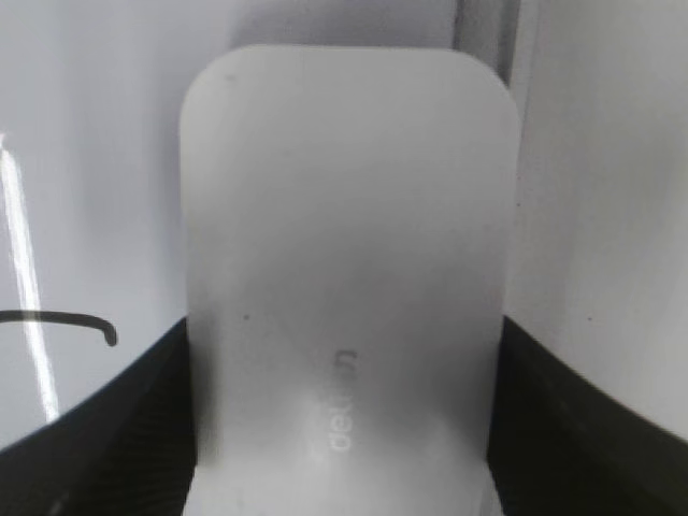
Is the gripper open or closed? It looks closed around a pale, rounded object.
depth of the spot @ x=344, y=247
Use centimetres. about 9.5 centimetres
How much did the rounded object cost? Can't tell from the photo
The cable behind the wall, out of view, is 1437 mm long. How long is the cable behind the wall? 1437 mm
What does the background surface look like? Smooth, pale grey
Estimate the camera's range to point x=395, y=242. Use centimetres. about 9.5 centimetres
